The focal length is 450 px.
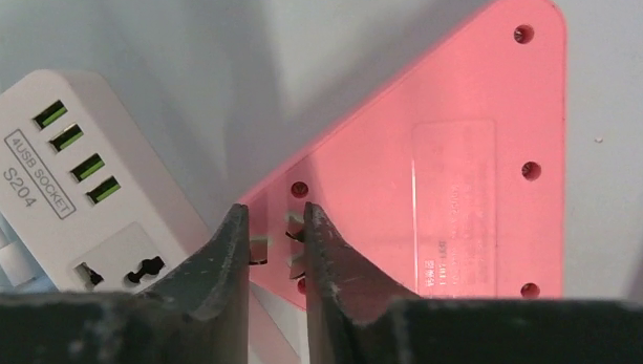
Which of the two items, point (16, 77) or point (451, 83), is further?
point (16, 77)

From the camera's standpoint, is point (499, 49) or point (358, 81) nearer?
point (499, 49)

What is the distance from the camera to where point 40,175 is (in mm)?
147

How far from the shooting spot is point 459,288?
162 mm

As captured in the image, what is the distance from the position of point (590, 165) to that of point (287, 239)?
122mm

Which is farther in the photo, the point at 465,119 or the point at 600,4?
the point at 600,4

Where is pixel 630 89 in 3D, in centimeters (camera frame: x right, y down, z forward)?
(11.6, -3.5, 17.9)

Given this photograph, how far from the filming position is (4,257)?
16.9cm

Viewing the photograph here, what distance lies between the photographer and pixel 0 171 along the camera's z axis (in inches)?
5.76

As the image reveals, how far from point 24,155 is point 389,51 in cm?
13.7

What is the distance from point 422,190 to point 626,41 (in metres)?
0.099

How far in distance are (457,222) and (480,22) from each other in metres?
0.065

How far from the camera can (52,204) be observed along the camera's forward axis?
0.149 metres

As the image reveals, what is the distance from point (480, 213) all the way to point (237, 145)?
0.092 m

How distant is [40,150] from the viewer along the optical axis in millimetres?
146

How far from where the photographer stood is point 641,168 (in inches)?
7.28

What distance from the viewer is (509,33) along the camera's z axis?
0.146 metres

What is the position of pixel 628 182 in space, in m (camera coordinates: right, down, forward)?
(0.119, 0.000, 0.186)

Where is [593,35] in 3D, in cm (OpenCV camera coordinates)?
(10.1, -5.5, 17.4)

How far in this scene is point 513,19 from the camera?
0.475ft

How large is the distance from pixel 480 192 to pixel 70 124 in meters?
0.140
